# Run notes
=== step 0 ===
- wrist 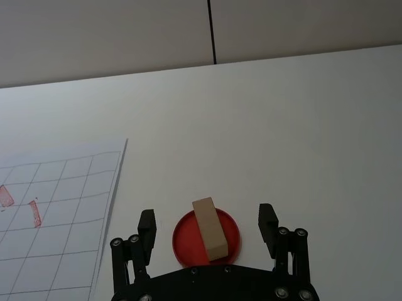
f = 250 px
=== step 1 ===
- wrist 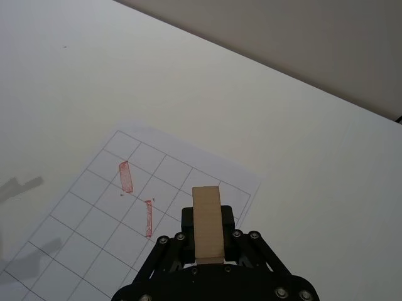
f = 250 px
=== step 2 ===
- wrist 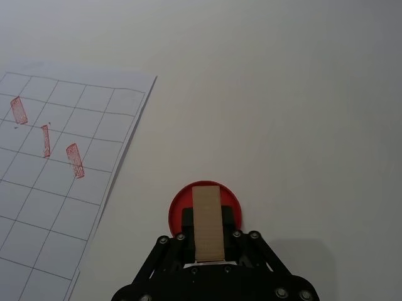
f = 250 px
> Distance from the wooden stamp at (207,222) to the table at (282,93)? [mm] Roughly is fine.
176mm
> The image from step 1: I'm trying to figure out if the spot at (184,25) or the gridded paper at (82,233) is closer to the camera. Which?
the gridded paper at (82,233)
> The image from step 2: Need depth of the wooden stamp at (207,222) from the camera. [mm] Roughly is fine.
149mm
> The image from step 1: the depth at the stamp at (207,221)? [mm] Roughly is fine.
150mm
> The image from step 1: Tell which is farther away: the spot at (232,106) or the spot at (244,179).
the spot at (232,106)
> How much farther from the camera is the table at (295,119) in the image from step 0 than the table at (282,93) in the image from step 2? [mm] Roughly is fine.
65mm
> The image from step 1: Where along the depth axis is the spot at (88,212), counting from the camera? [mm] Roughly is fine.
284mm
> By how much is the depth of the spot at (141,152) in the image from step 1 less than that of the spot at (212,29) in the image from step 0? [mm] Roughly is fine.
79mm
